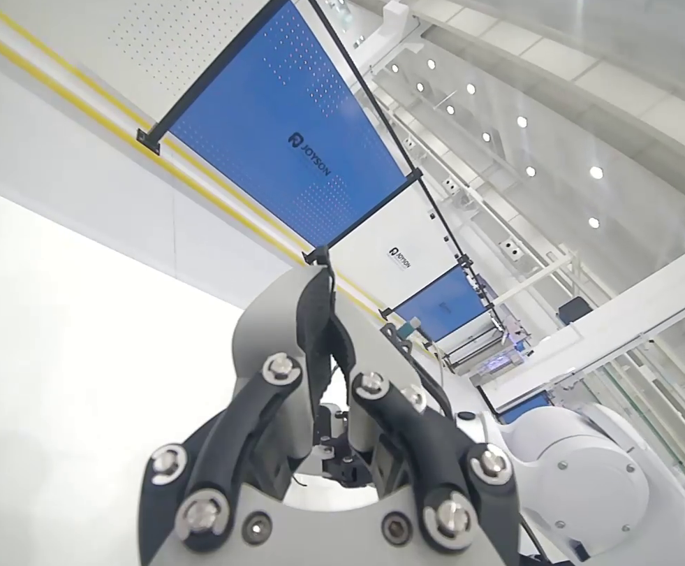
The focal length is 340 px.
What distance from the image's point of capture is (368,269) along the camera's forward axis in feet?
10.98

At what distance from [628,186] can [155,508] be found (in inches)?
232.62

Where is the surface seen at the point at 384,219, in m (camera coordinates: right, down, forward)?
(0.362, -0.543, 2.913)

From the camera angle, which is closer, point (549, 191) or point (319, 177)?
point (319, 177)

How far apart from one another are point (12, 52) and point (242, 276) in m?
1.36

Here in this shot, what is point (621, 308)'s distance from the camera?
4.38 metres

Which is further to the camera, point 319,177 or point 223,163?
point 319,177

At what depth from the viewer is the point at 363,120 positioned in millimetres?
2114

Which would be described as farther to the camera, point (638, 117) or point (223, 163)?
point (638, 117)

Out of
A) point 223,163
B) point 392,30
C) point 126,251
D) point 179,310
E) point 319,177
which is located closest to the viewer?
point 179,310

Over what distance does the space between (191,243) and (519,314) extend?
17.399ft

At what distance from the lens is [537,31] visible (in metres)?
4.50

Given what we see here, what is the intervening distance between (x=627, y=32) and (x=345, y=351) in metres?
5.61

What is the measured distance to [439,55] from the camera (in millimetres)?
5761

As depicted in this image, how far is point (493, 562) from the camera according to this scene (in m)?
0.05

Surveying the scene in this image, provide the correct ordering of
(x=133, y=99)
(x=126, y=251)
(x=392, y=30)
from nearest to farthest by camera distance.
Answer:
(x=126, y=251)
(x=133, y=99)
(x=392, y=30)

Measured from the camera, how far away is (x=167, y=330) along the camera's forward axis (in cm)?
36.1

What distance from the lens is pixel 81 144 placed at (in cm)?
131.1

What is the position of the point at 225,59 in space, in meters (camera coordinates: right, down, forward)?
(-0.598, -1.148, 1.678)

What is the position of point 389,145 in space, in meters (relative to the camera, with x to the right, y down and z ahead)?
(0.335, -0.969, 2.391)

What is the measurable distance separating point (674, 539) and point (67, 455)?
42.5 cm

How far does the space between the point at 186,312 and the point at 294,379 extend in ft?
1.21

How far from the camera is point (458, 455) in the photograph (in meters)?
0.07
